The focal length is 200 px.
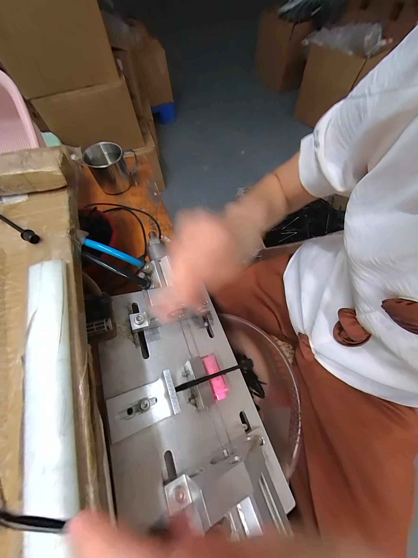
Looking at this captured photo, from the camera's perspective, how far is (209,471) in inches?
6.58

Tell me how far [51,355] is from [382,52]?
2.433 meters

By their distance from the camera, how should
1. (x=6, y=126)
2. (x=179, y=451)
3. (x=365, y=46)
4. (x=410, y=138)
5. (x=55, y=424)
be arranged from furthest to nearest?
1. (x=365, y=46)
2. (x=6, y=126)
3. (x=179, y=451)
4. (x=410, y=138)
5. (x=55, y=424)

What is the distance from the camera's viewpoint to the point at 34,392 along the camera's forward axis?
131 mm

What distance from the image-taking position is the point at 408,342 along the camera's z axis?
21.4 cm

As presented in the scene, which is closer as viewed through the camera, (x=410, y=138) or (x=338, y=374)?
(x=410, y=138)

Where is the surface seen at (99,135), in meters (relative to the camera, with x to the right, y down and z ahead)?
(-0.635, -0.828, 1.171)

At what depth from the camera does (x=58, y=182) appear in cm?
22.4

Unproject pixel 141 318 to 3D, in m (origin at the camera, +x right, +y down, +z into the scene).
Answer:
(-0.083, 0.049, 0.248)

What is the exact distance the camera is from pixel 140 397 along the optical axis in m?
0.214

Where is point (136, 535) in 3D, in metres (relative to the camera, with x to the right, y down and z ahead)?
(-0.027, 0.096, 0.076)

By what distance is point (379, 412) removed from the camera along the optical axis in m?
0.324

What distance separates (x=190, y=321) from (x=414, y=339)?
250mm

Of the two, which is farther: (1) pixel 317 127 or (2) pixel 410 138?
(1) pixel 317 127

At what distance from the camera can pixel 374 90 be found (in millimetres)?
182

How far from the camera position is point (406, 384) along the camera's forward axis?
0.274m

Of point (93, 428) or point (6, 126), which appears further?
point (6, 126)

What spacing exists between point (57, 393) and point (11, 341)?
2.47 inches

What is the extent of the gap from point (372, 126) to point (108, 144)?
0.426m

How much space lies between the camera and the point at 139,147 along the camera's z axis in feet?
4.438

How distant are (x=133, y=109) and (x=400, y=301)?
144.8cm

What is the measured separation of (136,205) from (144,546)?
44.3 cm

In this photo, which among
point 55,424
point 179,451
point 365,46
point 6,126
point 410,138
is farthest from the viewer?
point 365,46
